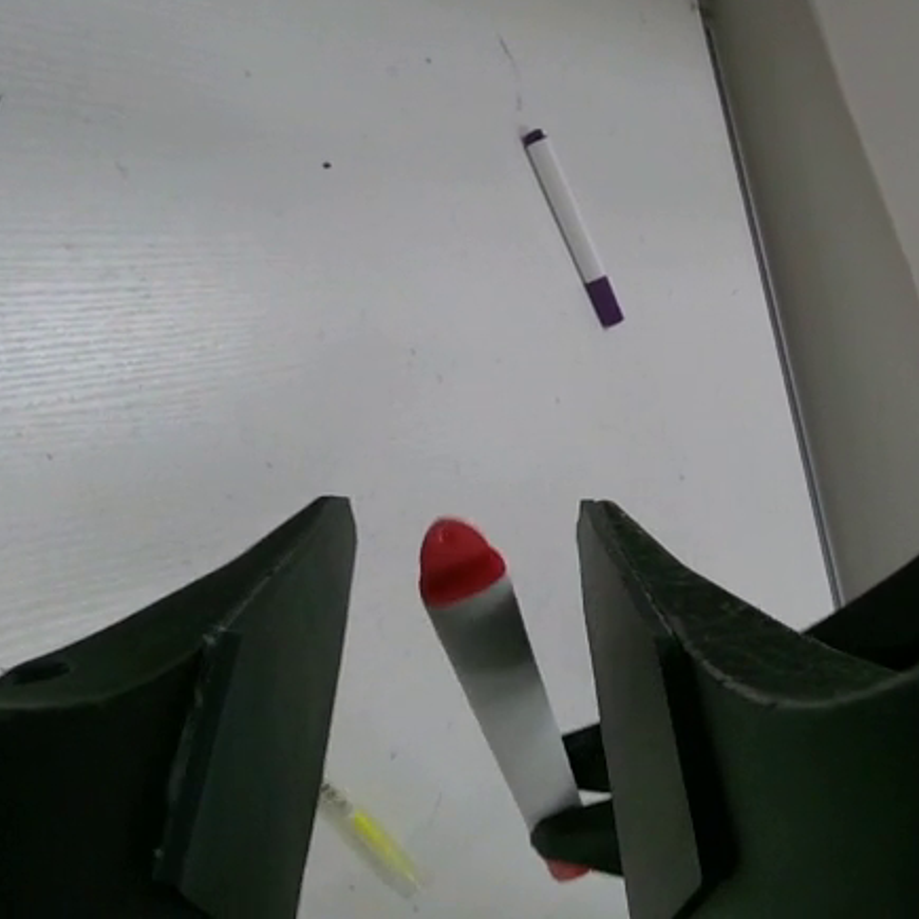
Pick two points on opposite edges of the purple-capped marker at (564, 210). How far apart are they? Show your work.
Actual span ≈ 12.2 cm
Opposite edges: (531, 131), (613, 323)
Span in pixels = sqrt((613 - 531)^2 + (323 - 131)^2) = 209 px
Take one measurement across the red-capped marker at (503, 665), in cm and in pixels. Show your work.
Actual span ≈ 1.2 cm
Opposite edges: (461, 684), (531, 654)
Span in pixels = sqrt((531 - 461)^2 + (684 - 654)^2) = 76 px
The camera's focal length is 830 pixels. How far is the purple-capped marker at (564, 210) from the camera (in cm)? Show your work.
Distance = focal length * actual span / span in pixels = 830 * 12.2 / 209 = 48.4 cm
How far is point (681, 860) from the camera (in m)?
0.073
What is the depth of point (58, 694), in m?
0.064
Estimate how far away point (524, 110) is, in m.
0.481
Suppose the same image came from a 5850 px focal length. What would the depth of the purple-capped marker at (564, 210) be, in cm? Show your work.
Distance = focal length * actual span / span in pixels = 5850 * 12.2 / 209 = 341.5 cm
